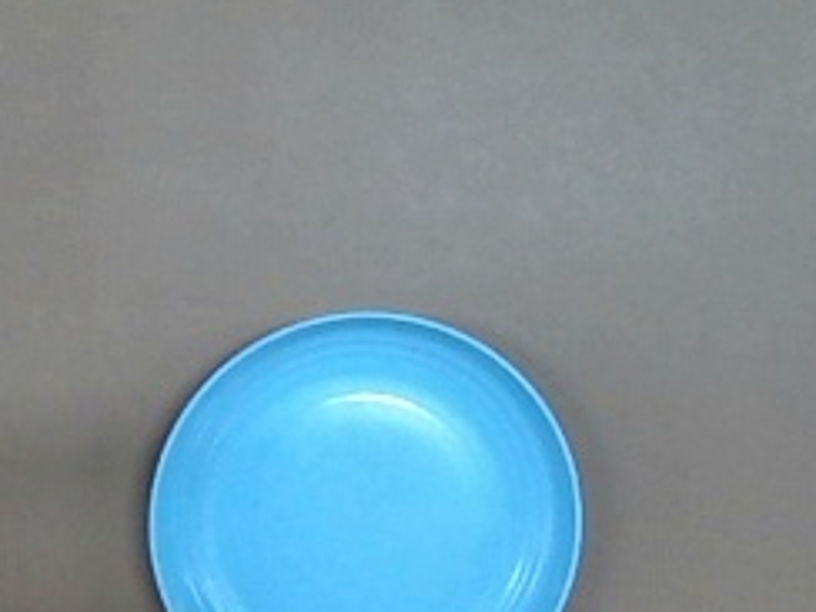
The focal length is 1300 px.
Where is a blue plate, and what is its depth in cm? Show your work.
Position in the image: (366, 523)
Edges: (152, 523), (580, 523)
Span in pixels = 580 - 152 = 428 px
True span ≈ 19.7 cm
Distance from the camera = focal length · true span / span in pixels = 1300 · 19.7 / 428 = 59.8 cm
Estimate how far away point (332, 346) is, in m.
0.591
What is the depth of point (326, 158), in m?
0.587
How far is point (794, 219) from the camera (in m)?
0.594
